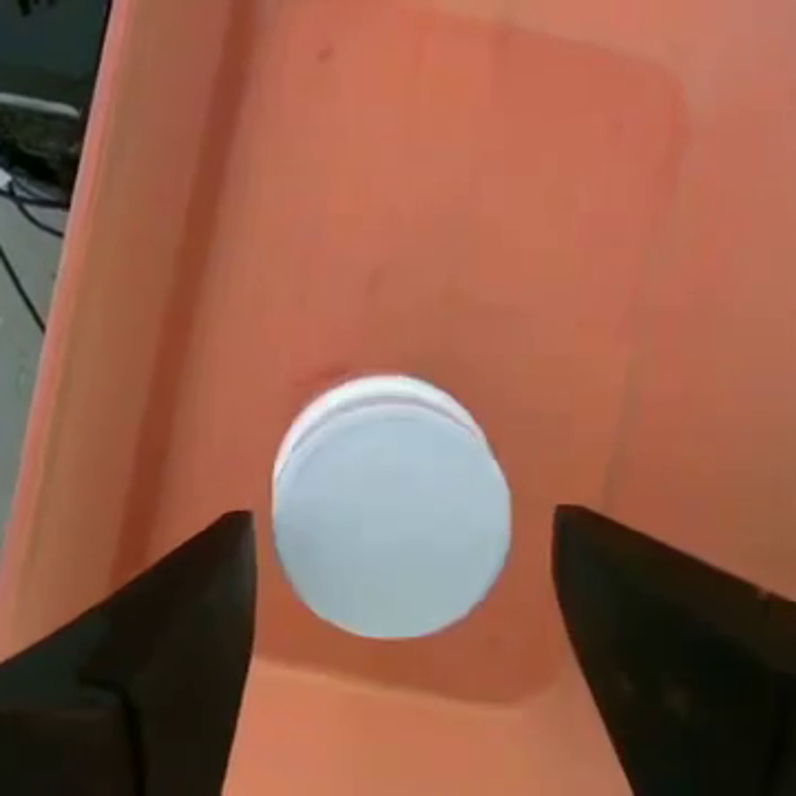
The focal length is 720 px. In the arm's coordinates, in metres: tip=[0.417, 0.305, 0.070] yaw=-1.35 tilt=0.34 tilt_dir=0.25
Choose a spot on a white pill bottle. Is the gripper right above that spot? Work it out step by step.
White pill bottle: pixel (392, 507)
Going straight down, the gripper lands at: (399, 531)
Error right in the picture ≈ -0.001 m
Error up in the picture ≈ 0.004 m
Picture right, in the arm's axes = (cos(yaw), sin(yaw)) = (cos(-1.35), sin(-1.35)) = (0.219, -0.976)
Picture up, in the arm's axes = (-sin(yaw), cos(yaw)) = (0.976, 0.219)
Move = error right * picture right + error up * picture up = -0.001 * (0.219, -0.976) + 0.004 * (0.976, 0.219) = (0.004, 0.002) m
Goal = tip + move = (0.417, 0.305) + (0.004, 0.002) = (0.421, 0.307) m
Distance to move = sqrt(0.004^2 + 0.002^2) = 0.004 m
Lined up (within 0.02 m)? 0.004 < 0.02, so yes
